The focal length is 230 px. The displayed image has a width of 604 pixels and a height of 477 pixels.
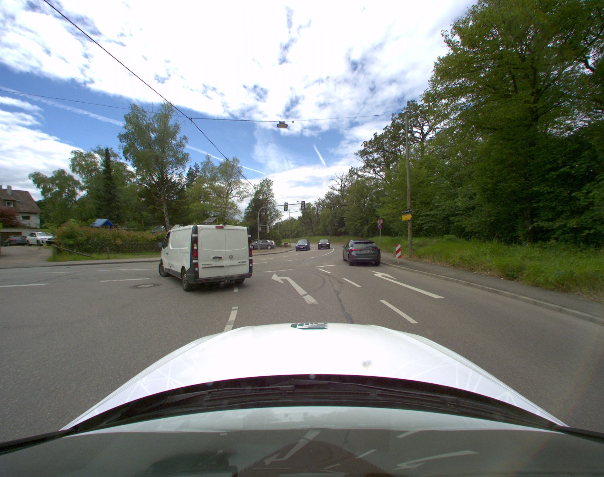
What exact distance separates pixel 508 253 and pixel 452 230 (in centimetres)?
913

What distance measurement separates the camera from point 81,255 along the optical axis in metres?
15.8

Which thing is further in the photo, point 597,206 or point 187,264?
point 597,206

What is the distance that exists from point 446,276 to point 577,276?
3139 millimetres

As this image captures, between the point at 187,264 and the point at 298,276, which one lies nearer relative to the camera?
the point at 187,264

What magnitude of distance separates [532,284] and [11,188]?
7705 cm

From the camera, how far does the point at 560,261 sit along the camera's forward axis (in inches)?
247

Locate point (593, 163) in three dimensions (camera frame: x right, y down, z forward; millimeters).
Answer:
(10874, -2769, 8559)

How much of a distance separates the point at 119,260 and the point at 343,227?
173 feet

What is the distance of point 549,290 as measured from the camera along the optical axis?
5.71m

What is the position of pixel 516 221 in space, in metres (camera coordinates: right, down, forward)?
(12.24, -0.89, 13.12)

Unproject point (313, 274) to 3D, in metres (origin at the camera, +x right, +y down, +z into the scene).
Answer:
(0.31, 1.53, 9.49)

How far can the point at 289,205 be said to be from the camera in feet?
85.2

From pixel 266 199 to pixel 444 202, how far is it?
34994 millimetres

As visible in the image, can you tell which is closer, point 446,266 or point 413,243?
point 446,266

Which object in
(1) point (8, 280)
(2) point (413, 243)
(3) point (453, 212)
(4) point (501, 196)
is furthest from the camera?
(3) point (453, 212)

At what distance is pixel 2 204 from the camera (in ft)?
141

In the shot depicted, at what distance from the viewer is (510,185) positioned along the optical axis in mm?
11001

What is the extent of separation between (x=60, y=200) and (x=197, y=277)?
148ft

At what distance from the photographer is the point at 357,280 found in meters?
8.08

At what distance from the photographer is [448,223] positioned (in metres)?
18.4

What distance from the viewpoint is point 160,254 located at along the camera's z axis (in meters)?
21.2

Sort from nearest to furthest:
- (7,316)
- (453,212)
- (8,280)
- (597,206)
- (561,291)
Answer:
(7,316), (561,291), (597,206), (8,280), (453,212)
